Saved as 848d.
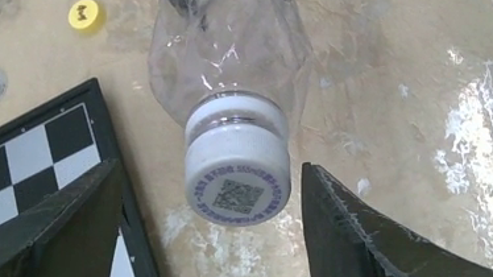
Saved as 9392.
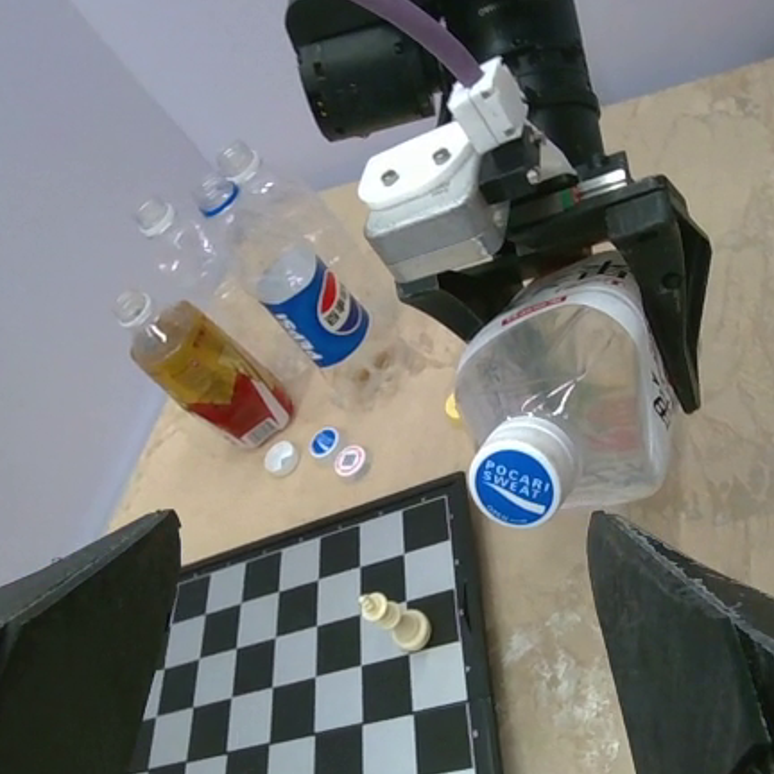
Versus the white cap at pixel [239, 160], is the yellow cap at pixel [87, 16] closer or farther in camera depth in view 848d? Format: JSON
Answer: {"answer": "farther"}
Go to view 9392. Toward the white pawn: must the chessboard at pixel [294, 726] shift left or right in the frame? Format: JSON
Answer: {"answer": "right"}
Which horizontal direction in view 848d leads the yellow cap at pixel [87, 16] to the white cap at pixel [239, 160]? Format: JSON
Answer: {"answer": "right"}
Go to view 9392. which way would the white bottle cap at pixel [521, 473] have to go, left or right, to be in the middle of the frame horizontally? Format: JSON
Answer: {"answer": "left"}
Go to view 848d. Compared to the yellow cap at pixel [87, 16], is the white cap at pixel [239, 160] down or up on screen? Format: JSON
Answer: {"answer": "down"}
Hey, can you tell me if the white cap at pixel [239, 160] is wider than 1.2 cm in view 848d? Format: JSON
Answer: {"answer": true}
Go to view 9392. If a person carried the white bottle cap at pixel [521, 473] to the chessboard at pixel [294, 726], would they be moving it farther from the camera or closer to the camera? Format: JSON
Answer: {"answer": "farther"}
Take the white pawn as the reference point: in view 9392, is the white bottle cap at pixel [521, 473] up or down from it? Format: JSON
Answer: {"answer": "up"}
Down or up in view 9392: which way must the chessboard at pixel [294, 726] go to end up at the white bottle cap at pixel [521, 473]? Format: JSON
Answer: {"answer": "up"}
